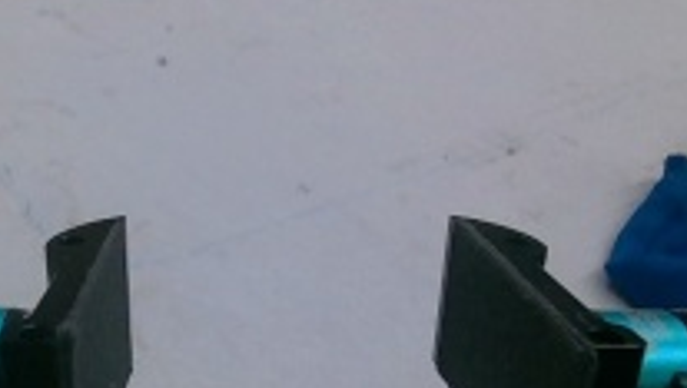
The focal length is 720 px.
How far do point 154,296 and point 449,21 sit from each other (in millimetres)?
264

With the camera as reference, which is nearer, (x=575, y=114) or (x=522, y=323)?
(x=522, y=323)

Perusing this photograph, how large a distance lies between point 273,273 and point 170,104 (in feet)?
0.338

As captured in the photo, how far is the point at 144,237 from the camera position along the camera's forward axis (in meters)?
0.221

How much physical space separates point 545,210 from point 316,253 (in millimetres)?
95

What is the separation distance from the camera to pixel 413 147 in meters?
0.297

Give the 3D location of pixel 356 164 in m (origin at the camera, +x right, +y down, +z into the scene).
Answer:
(0.004, -0.011, 0.279)

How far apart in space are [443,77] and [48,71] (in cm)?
17.7

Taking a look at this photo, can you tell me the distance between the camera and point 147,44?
1.065 feet

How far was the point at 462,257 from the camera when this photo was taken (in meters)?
0.109

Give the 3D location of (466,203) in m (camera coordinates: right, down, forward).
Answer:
(0.043, 0.004, 0.272)

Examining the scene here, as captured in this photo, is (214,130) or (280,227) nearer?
(280,227)

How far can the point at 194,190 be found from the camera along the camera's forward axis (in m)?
0.245

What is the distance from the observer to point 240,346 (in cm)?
19.4

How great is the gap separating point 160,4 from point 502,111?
6.77 inches

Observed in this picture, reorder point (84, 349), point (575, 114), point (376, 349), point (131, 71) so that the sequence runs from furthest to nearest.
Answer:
point (575, 114)
point (131, 71)
point (376, 349)
point (84, 349)

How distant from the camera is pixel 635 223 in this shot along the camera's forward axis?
271mm

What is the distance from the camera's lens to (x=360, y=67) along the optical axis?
13.55 inches

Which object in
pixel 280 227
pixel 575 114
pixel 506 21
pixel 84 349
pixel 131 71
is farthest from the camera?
pixel 506 21

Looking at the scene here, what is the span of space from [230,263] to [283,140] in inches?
2.97

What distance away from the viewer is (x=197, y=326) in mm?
196

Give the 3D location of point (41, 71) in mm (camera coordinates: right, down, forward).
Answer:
(-125, -52, 290)

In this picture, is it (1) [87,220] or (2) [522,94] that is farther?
(2) [522,94]
